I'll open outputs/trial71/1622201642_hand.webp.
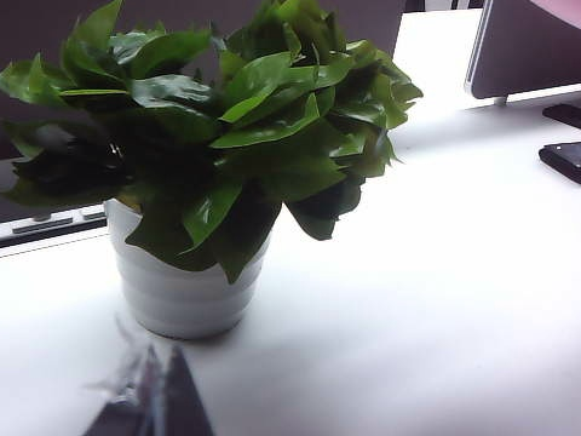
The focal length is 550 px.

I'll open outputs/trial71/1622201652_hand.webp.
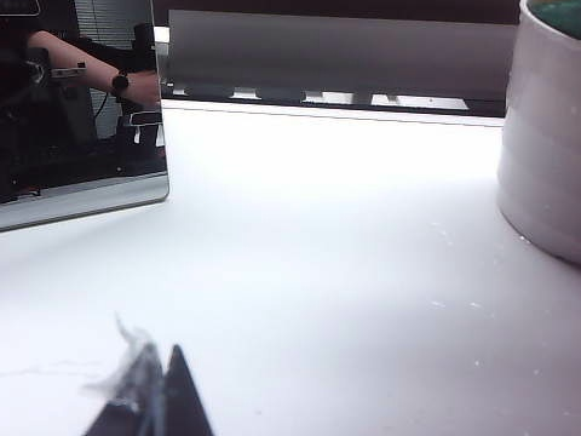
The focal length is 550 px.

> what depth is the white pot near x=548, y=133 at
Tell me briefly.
In this image, the depth of the white pot near x=548, y=133 is roughly 12 inches.
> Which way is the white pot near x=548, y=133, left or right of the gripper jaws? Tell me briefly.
From the hand's current position, the white pot near x=548, y=133 is to the right.
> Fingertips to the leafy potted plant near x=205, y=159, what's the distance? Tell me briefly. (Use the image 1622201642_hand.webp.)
The separation between the fingertips and the leafy potted plant near x=205, y=159 measures 9 inches.
